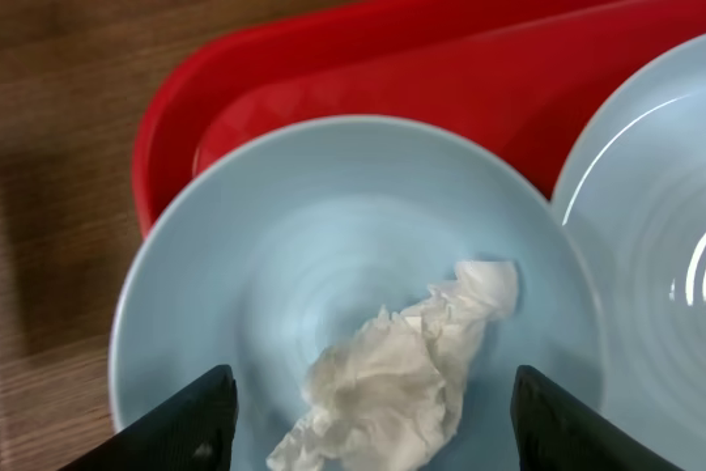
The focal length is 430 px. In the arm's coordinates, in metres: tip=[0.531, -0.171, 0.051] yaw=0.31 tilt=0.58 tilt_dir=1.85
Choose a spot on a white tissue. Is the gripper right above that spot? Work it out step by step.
White tissue: at (387, 378)
Where the gripper would land: (373, 365)
Offset right in the picture ≈ 0.004 m
Offset up in the picture ≈ -0.003 m
Picture right, in the arm's axes = (cos(yaw), sin(yaw)) = (cos(0.31), sin(0.31)) = (0.952, 0.305)
Picture up, in the arm's axes = (-sin(yaw), cos(yaw)) = (-0.305, 0.952)
Move = offset right · picture right + offset up · picture up = 0.004 · (0.952, 0.305) + (-0.003) · (-0.305, 0.952) = (0.005, -0.002) m
Goal = tip + move = (0.531, -0.171) + (0.005, -0.002) = (0.536, -0.173) m
Distance to move = √(0.005² + (-0.002)²) = 0.005 m
Lined up (within 0.02 m)? 0.005 < 0.02, so yes
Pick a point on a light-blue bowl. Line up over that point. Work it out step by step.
Light-blue bowl: at (332, 217)
Where the gripper would land: (373, 365)
Offset right in the picture ≈ -0.014 m
Offset up in the picture ≈ 0.048 m
Picture right, in the arm's axes = (cos(yaw), sin(yaw)) = (cos(0.31), sin(0.31)) = (0.952, 0.305)
Picture up, in the arm's axes = (-sin(yaw), cos(yaw)) = (-0.305, 0.952)
Move = offset right · picture right + offset up · picture up = -0.014 · (0.952, 0.305) + 0.048 · (-0.305, 0.952) = (-0.028, 0.041) m
Goal = tip + move = (0.531, -0.171) + (-0.028, 0.041) = (0.503, -0.130) m
Distance to move = √((-0.028)² + 0.041²) = 0.050 m
Lined up to begin with (within 0.02 m)? 0.050 ≥ 0.02, so no
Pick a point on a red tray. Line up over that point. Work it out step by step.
Red tray: at (510, 85)
Where the gripper would land: (373, 365)
Offset right in the picture ≈ 0.053 m
Offset up in the picture ≈ 0.101 m
Picture right, in the arm's axes = (cos(yaw), sin(yaw)) = (cos(0.31), sin(0.31)) = (0.952, 0.305)
Picture up, in the arm's axes = (-sin(yaw), cos(yaw)) = (-0.305, 0.952)
Move = offset right · picture right + offset up · picture up = 0.053 · (0.952, 0.305) + 0.101 · (-0.305, 0.952) = (0.020, 0.112) m
Goal = tip + move = (0.531, -0.171) + (0.020, 0.112) = (0.551, -0.059) m
Distance to move = √(0.020² + 0.112²) = 0.114 m
Lined up to begin with (within 0.02 m)? 0.114 ≥ 0.02, so no
